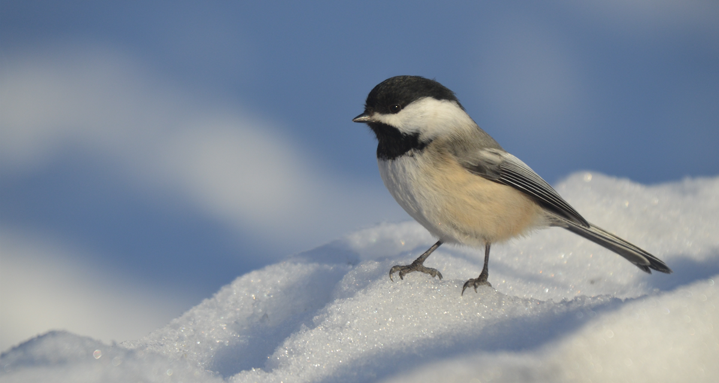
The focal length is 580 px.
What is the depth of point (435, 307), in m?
0.19
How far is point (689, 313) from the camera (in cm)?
17.0
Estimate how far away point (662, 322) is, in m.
0.16
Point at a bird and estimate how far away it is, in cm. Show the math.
Pixel: (464, 179)
Edge pixels: (365, 110), (669, 271)
Size in the image = sqrt((669 - 365)^2 + (271 - 110)^2) = 344 px
Real size ≈ 12.2 cm
Distance = focal length * real size / size in the image = 580 * 12.2 / 344 = 20.6 cm
